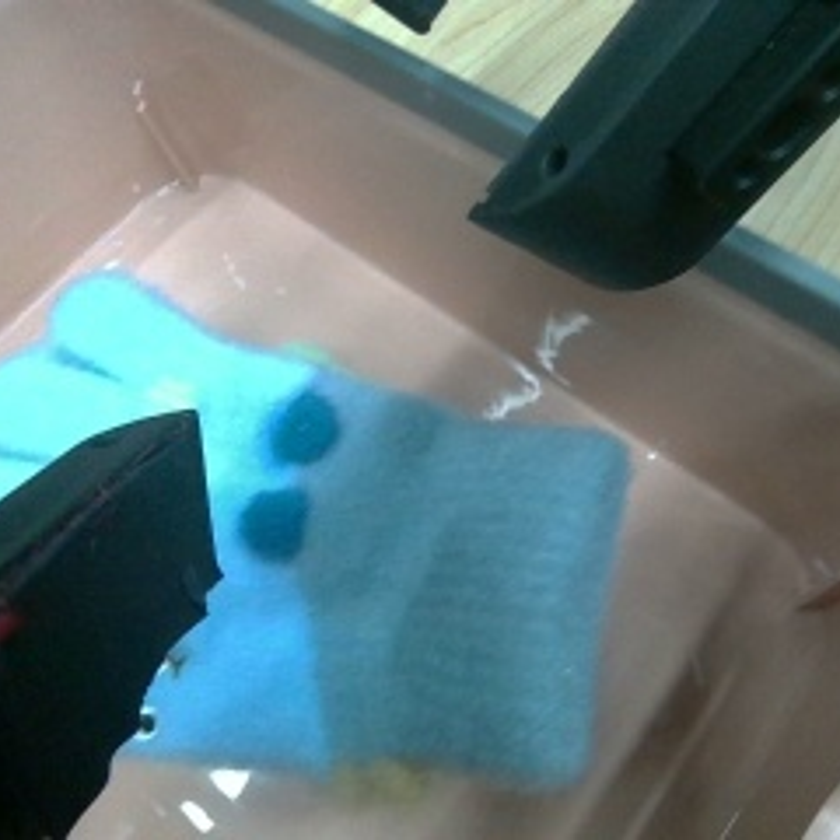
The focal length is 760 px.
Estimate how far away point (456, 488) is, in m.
0.13
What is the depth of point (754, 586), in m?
0.18
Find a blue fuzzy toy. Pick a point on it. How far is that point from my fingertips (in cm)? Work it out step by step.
Where the fingertips would meet: pixel (565, 470), depth ≈ 11.4 cm
Blue fuzzy toy: pixel (393, 638), depth ≈ 12.6 cm
Forward = object depth − fingertip depth = 12.6 − 11.4 = 1.2 cm
Right of the fingertips ≈ -2.7 cm
Down from the fingertips ≈ 2.9 cm
Total distance = √(forward² + right² + down²) = √(1.2² + (-2.7)² + 2.9²) = 4.1 cm
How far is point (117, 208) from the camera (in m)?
0.25
